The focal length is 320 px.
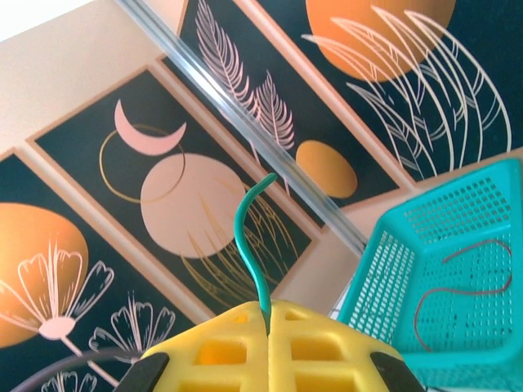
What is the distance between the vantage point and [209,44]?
0.756 meters

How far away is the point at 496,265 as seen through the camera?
0.493 meters

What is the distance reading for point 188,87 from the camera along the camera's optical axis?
2.712 ft

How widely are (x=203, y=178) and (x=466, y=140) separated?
548 mm

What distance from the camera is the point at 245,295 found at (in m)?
0.764

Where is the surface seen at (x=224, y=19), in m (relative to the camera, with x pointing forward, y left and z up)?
(0.676, 0.078, 0.379)

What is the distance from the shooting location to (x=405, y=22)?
1.520 feet

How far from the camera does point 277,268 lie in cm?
81.2

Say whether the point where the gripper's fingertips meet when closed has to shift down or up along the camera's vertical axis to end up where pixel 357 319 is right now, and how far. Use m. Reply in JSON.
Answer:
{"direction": "down", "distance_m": 0.156}

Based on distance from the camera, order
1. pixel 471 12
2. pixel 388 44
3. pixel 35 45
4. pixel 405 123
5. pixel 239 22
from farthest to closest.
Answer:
pixel 35 45
pixel 239 22
pixel 405 123
pixel 388 44
pixel 471 12

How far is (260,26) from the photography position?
2.069 ft

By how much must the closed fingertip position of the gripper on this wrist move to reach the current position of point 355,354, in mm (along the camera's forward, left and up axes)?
(-31, -16, 4)

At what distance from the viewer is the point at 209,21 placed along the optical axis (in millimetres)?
707

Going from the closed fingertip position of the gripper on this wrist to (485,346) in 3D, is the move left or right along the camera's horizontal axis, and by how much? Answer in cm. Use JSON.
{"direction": "right", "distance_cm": 28.5}

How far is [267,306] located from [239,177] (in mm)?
751

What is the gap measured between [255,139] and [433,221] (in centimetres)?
46.8

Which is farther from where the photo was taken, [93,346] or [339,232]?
[339,232]

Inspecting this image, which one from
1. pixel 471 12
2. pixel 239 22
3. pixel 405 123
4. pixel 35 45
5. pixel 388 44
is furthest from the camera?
pixel 35 45

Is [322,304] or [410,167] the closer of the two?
[410,167]

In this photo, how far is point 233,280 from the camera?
0.761 m

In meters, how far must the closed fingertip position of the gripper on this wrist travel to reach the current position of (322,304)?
0.784

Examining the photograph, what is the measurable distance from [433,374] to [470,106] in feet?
1.254

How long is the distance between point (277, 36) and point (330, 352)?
65.1 centimetres

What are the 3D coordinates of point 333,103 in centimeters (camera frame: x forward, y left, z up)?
(64.7, -14.4, 19.3)

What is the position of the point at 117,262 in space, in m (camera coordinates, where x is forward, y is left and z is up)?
(0.672, 0.300, -0.132)

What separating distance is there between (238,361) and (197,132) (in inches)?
30.81

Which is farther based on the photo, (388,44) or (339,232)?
(339,232)
